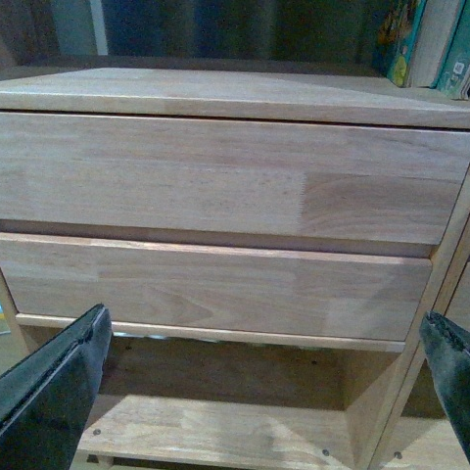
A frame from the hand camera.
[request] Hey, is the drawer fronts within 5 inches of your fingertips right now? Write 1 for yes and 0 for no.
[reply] 0
